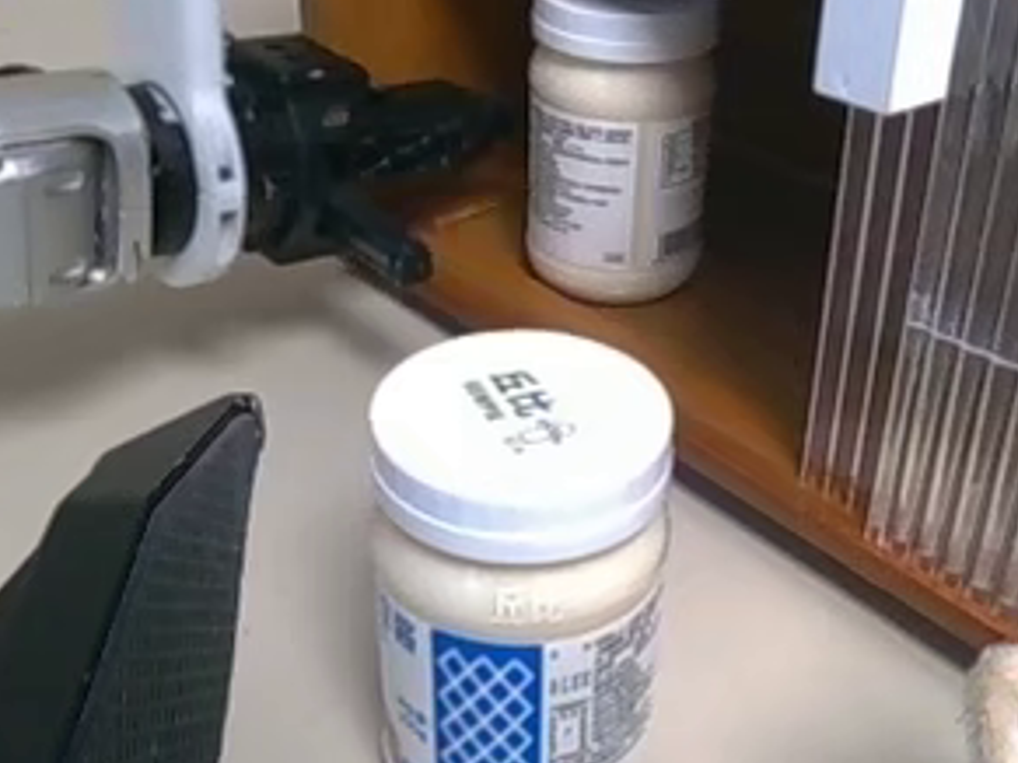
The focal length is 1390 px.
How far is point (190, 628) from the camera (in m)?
0.09
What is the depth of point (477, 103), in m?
0.42
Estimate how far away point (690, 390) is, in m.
0.36
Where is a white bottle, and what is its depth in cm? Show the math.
Pixel: (519, 435)
Endpoints: (379, 595), (659, 595)
Apparent size = 659 - 379 = 280 px
Physical size ≈ 4.9 cm
Depth = focal length × physical size / apparent size = 1390 × 4.9 / 280 = 24.3 cm
